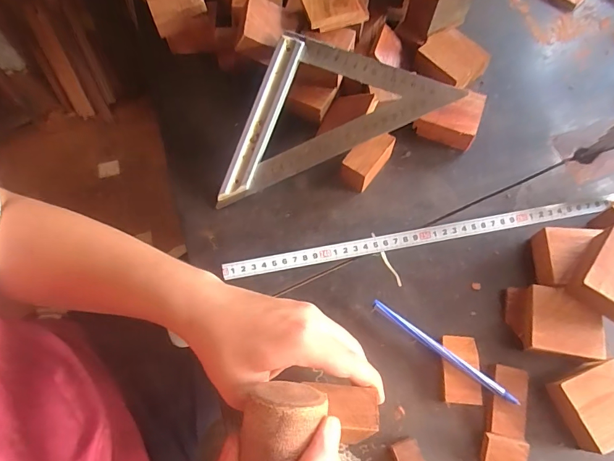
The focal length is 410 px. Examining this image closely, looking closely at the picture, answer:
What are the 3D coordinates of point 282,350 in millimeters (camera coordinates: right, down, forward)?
(-16, 80, 278)

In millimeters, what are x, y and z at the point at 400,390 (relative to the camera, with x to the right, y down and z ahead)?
(80, 138, 355)

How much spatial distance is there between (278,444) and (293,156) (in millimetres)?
266

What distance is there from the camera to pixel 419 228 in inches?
16.13

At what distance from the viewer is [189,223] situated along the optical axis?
42.4 cm

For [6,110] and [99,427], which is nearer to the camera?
[99,427]

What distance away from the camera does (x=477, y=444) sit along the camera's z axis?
33.7 cm

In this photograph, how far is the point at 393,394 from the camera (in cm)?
35.4

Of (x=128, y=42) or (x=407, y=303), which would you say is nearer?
(x=407, y=303)

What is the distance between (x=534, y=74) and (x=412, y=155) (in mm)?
186

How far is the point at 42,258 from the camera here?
1.122 ft

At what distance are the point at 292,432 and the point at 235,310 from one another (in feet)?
0.303

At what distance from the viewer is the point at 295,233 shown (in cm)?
41.1

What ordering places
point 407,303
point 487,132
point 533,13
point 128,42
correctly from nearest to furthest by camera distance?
point 407,303
point 487,132
point 533,13
point 128,42

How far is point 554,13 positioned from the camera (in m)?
0.519

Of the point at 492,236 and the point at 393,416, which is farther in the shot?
the point at 492,236

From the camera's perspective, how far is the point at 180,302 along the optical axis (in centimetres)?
29.3

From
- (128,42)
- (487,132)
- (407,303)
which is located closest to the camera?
(407,303)

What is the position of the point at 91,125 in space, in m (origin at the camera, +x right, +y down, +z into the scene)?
(-0.771, -0.377, 1.481)

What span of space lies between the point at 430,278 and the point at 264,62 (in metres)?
0.280

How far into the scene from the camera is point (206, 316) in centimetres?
28.6

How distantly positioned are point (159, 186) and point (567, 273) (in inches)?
53.34

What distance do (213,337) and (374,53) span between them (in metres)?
0.336
